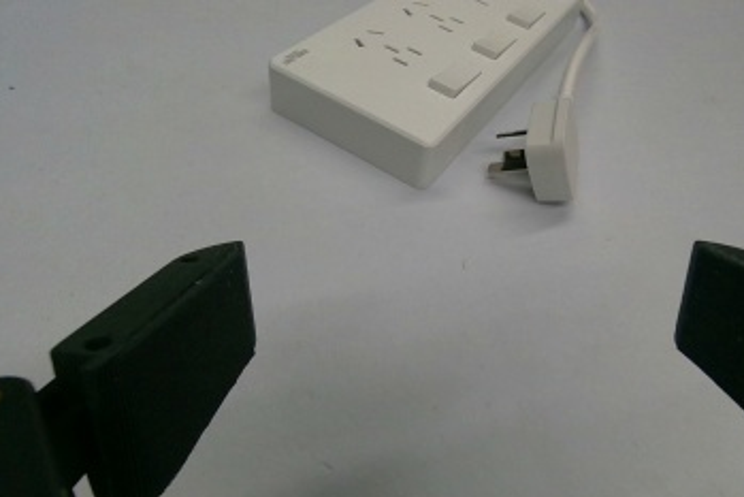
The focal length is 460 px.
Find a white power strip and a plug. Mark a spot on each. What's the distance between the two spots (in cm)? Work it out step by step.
White power strip: pixel (399, 79), depth ≈ 20.8 cm
Plug: pixel (540, 167), depth ≈ 19.1 cm
Offset in the image plane ≈ 7.3 cm
Depth offset = 20.8 - 19.1 = 1.7 cm
Total distance = sqrt(offset in the image plane^2 + depth offset^2) = sqrt(7.3^2 + 1.7^2) = 7.5 cm
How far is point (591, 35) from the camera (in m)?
0.279
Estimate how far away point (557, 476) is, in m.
0.140
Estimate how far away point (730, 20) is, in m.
0.369
